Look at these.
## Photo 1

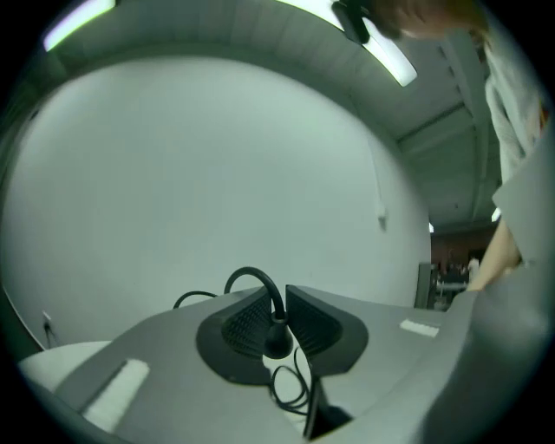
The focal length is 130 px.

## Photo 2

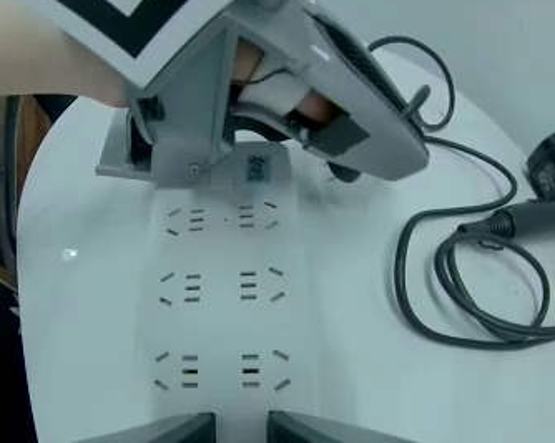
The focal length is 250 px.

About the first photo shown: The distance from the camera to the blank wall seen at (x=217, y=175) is 40.1 centimetres.
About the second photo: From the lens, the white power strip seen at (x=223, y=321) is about 11.5 centimetres away.
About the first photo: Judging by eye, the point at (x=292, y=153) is 52.6 centimetres from the camera.
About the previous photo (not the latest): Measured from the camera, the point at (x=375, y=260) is 59.8 centimetres away.
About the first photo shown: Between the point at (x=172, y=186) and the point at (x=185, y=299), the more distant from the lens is the point at (x=172, y=186).
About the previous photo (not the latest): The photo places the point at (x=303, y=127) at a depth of 59.0 centimetres.
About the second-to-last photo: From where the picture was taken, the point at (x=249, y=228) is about 40.5 centimetres away.
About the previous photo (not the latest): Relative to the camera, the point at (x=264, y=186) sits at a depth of 45.1 centimetres.
